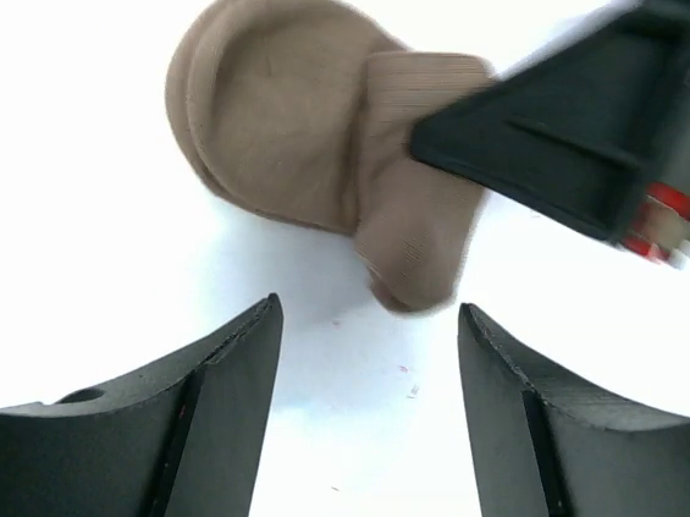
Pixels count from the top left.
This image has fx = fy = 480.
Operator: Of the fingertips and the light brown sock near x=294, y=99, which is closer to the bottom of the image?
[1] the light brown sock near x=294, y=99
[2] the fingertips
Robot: 2
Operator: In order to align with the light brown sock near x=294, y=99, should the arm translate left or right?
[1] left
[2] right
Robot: 1
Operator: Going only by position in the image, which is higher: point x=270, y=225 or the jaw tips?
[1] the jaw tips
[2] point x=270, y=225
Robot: 2
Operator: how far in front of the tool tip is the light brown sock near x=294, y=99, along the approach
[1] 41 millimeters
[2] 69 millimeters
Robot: 2
